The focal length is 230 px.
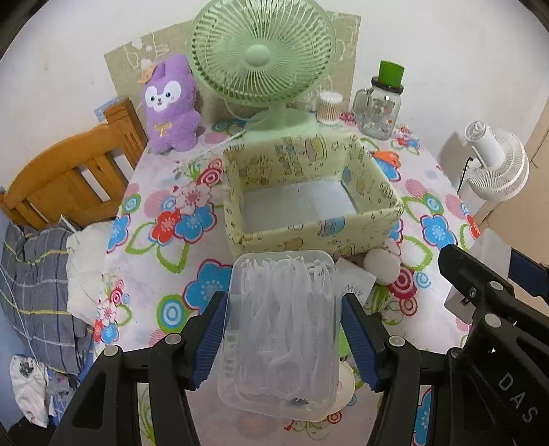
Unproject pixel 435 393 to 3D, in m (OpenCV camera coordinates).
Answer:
(0.056, 0.059, 0.046)

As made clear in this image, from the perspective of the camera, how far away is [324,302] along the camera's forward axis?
0.10 metres

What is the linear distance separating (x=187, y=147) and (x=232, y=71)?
243 mm

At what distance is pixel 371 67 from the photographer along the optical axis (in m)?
0.43

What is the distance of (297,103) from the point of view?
52.5cm

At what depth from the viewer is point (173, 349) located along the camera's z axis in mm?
63

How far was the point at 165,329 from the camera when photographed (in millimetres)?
251

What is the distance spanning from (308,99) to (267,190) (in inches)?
12.82

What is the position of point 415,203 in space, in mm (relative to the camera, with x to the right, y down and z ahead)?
(255, -39, 349)

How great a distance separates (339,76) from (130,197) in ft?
1.84

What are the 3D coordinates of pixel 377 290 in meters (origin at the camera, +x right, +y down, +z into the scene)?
(0.137, 0.089, 0.267)

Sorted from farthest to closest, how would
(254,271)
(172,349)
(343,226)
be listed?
(343,226) → (254,271) → (172,349)

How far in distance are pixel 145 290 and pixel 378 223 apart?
327mm

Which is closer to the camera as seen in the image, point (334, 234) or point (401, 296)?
point (334, 234)

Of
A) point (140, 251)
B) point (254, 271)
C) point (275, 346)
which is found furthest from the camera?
point (140, 251)

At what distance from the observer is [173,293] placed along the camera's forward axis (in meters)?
0.28

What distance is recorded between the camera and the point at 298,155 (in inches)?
12.64

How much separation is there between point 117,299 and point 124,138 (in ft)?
1.38

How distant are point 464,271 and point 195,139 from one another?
0.52 m

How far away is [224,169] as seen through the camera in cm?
26.6

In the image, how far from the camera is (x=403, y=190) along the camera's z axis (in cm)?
36.6

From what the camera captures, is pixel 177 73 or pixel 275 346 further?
pixel 177 73

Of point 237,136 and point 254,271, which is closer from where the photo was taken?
point 254,271
